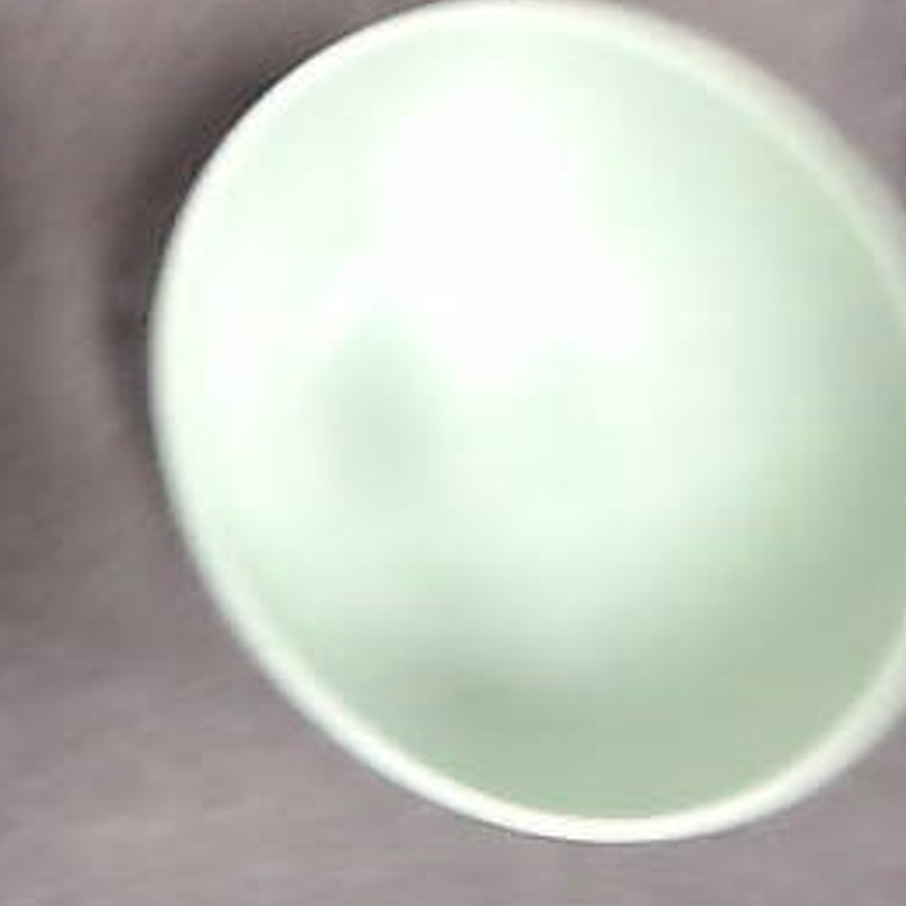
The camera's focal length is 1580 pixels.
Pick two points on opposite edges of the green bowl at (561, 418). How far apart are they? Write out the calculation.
Real span: about 13.9 cm
Opposite edges: (412, 10), (719, 829)
Apparent span = sqrt((719 - 412)^2 + (829 - 10)^2) = 875 px
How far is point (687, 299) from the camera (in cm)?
30.2
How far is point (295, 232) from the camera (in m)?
0.273
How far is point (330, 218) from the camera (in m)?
0.280
